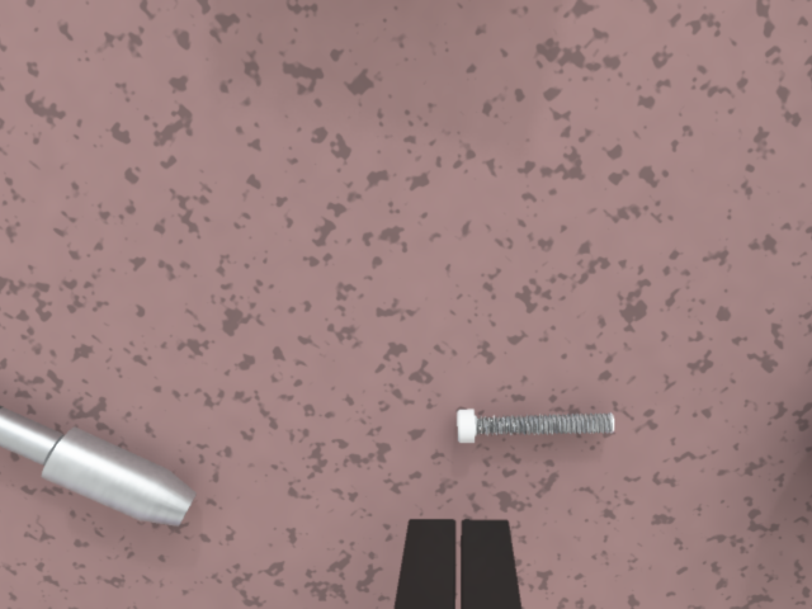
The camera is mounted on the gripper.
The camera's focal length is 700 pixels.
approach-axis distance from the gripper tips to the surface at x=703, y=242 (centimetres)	1.9
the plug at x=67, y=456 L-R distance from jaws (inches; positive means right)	-2.8
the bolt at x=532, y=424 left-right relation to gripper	right
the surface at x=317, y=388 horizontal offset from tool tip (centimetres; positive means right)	-2.7
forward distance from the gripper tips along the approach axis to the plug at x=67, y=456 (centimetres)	0.7
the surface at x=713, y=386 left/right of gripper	right
